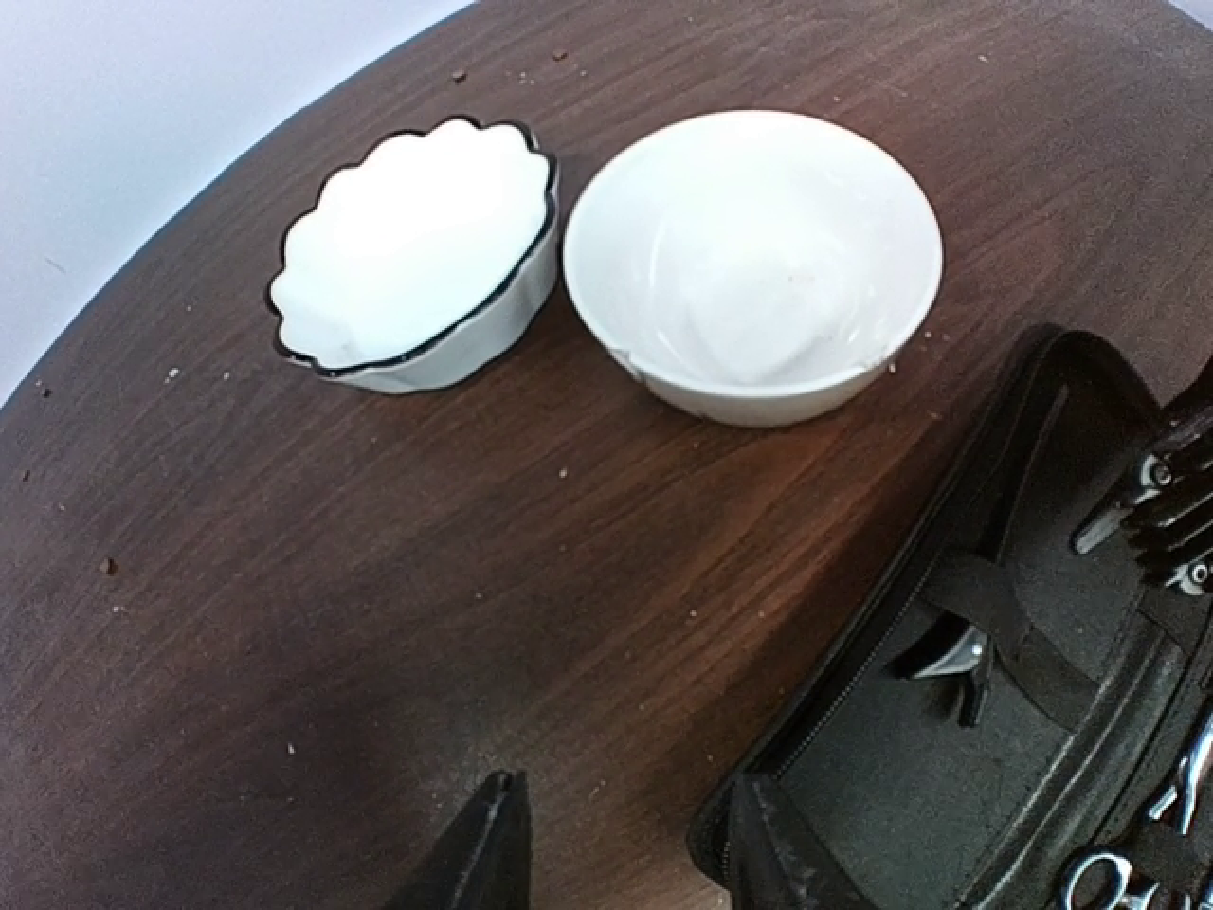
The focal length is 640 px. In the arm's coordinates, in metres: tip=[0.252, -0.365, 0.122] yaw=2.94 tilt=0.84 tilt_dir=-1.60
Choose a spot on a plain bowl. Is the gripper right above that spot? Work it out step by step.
Plain bowl: pixel (755, 251)
Where the gripper would land: (692, 766)
Gap right in the image ≈ 0.034 m
Gap up in the image ≈ 0.184 m
Image right, in the arm's axes = (cos(yaw), sin(yaw)) = (cos(2.94), sin(2.94)) = (-0.980, 0.200)
Image up, in the arm's axes = (-sin(yaw), cos(yaw)) = (-0.200, -0.980)
Move = gap right * image right + gap up * image up = 0.034 * (-0.980, 0.200) + 0.184 * (-0.200, -0.980) = (-0.070, -0.174) m
Goal = tip + move = (0.252, -0.365) + (-0.070, -0.174) = (0.182, -0.539) m
Distance to move = sqrt((-0.070)^2 + (-0.174)^2) = 0.188 m
Lined up (within 0.02 m)? 0.188 >= 0.02, so no
